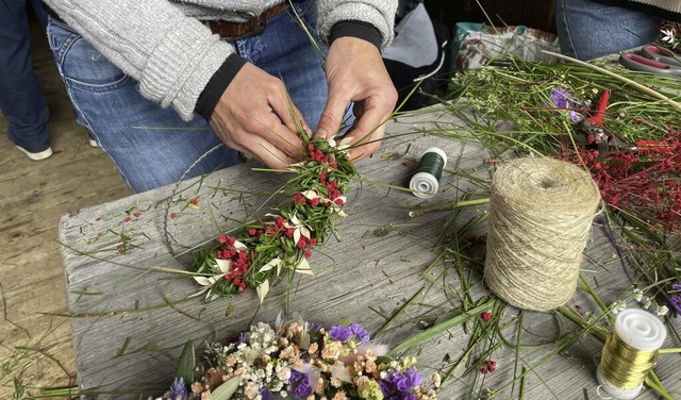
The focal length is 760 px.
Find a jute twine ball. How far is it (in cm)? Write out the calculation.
Position in the image: (538, 231)
Edges: (525, 309), (550, 160)
Span in the image = sqrt((550 - 525)^2 + (309 - 160)^2) = 151 px
Actual span: about 13.9 cm
Depth = focal length * actual span / span in the image = 760 * 13.9 / 151 = 70.0 cm
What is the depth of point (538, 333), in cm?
73.1
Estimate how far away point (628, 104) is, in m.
0.969
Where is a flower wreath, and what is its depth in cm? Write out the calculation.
Position in the image: (281, 228)
Edges: (206, 298), (349, 160)
Span in the image = sqrt((349 - 206)^2 + (298 - 160)^2) = 199 px
Actual span: about 20.3 cm
Depth = focal length * actual span / span in the image = 760 * 20.3 / 199 = 77.5 cm
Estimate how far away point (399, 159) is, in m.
0.918
